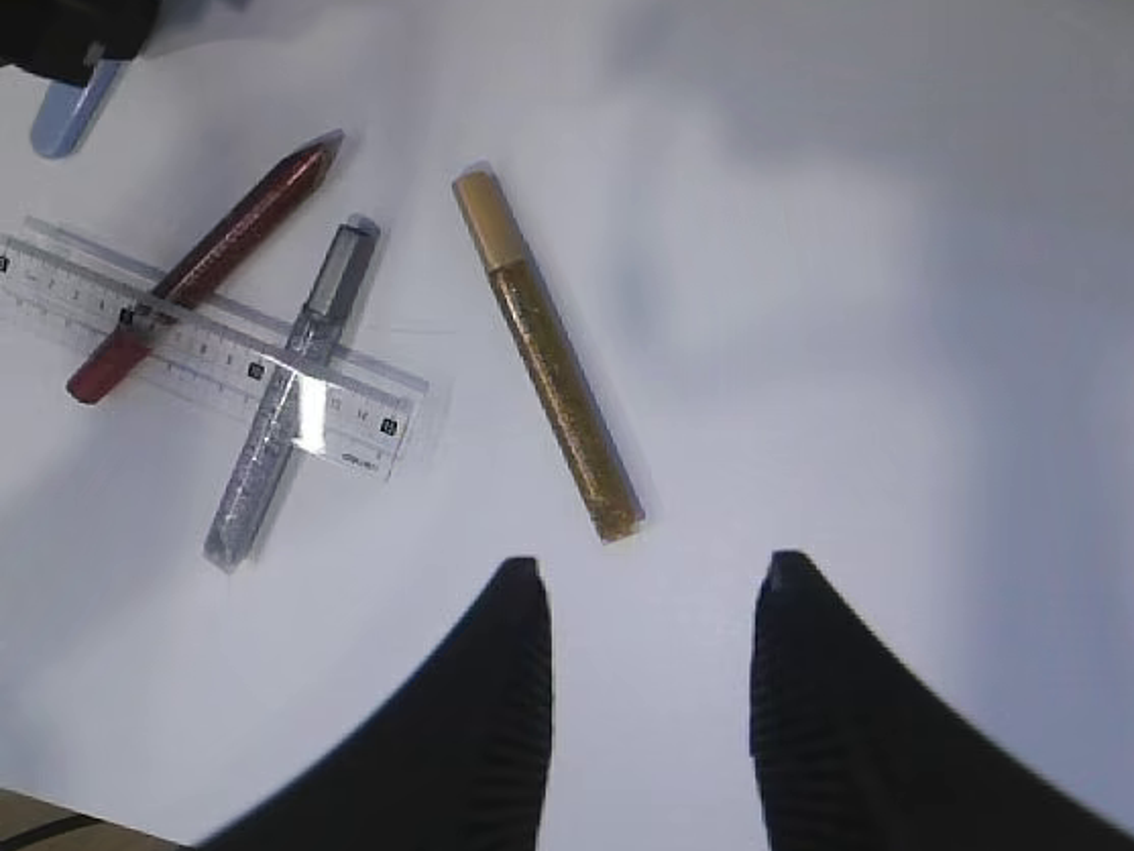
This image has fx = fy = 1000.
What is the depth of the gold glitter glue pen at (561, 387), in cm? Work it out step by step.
Real size ≈ 12.8 cm
Edges: (470, 174), (625, 535)
Size in pixels = sqrt((625 - 470)^2 + (535 - 174)^2) = 393 px
Depth = focal length * real size / size in pixels = 1000 * 12.8 / 393 = 32.6 cm
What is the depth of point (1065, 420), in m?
0.310
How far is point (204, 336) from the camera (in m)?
0.343
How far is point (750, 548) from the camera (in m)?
0.332
